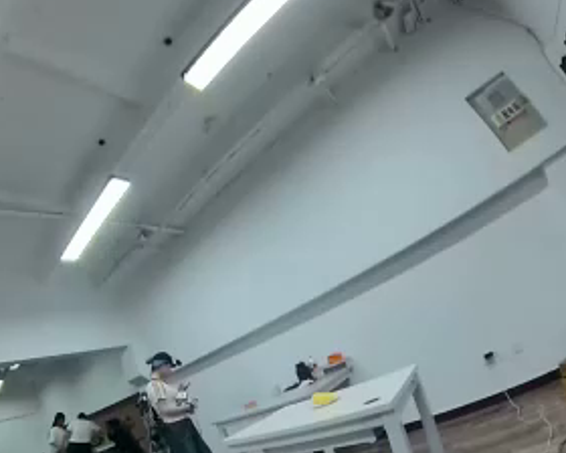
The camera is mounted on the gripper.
real distance the point at 346,227 to the point at 243,437 = 2.19 meters
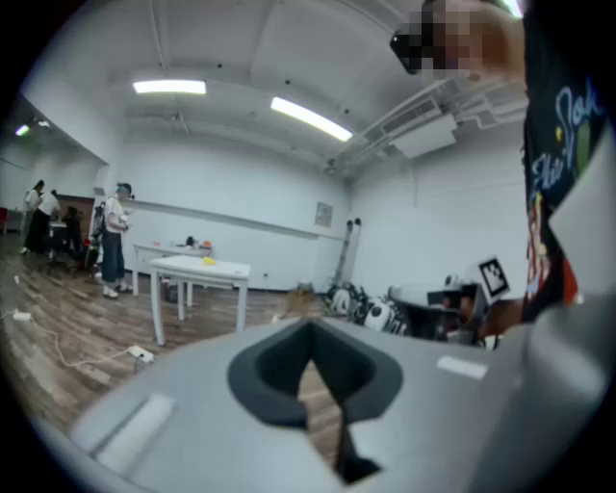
real distance the point at 199,253 to the point at 280,147 = 2.60 meters
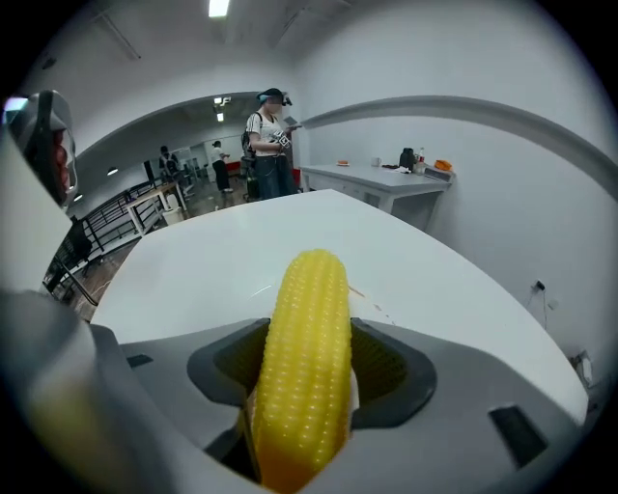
real distance the point at 221,127 to the point at 243,260 = 7.01 meters
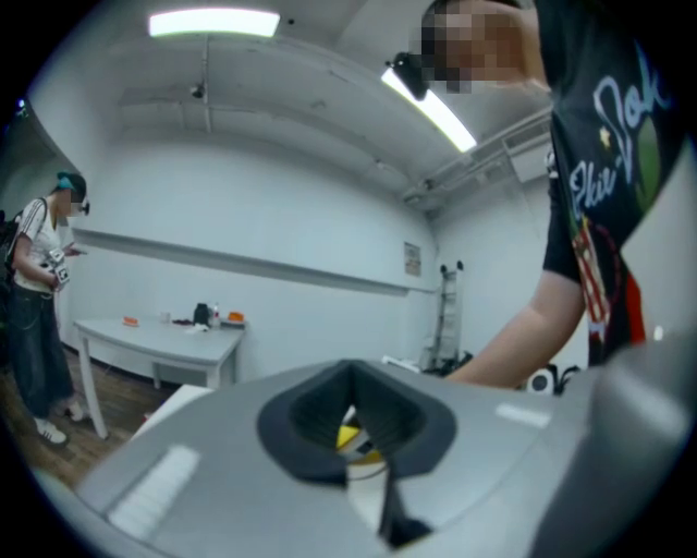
real distance the point at 393,279 to the point at 380,296 = 0.33 meters
